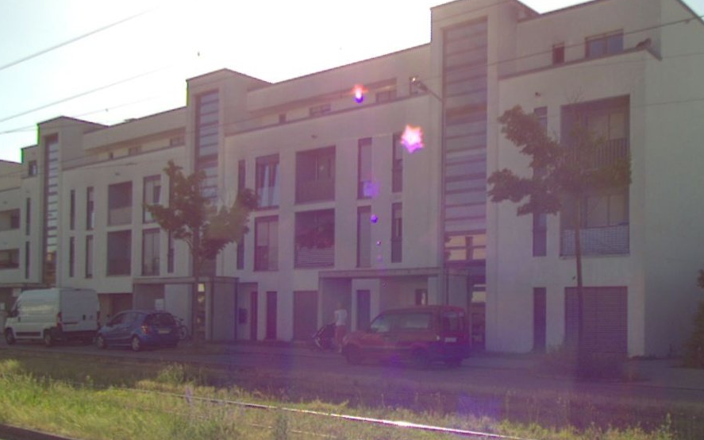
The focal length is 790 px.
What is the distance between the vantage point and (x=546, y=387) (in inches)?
645

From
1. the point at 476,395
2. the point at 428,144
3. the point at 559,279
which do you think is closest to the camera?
the point at 476,395

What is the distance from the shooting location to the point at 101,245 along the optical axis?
1832 inches

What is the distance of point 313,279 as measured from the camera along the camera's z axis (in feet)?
114

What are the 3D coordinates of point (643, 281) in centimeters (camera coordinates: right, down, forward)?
(937, 190, 2512)

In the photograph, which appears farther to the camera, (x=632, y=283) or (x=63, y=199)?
(x=63, y=199)

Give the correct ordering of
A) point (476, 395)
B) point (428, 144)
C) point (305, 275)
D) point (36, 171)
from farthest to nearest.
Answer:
point (36, 171) → point (305, 275) → point (428, 144) → point (476, 395)

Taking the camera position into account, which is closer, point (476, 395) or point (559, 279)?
point (476, 395)

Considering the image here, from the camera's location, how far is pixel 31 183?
173ft

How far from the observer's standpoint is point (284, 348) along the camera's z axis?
103 feet

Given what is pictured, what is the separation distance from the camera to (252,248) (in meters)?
37.8

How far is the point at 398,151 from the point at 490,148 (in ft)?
14.8

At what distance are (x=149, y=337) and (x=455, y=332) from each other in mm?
13655

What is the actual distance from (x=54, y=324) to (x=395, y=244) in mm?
14928

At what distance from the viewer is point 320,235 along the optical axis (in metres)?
36.7

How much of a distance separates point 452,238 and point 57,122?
30.3 meters

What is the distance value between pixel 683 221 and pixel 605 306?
493cm

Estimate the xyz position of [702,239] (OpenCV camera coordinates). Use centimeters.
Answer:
(1319, 70, 2945)

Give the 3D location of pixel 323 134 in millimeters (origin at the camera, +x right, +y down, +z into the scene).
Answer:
(-1218, -3606, 35301)

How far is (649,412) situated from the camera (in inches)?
473

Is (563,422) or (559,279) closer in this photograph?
(563,422)

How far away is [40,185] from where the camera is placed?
170ft

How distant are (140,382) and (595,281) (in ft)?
52.9
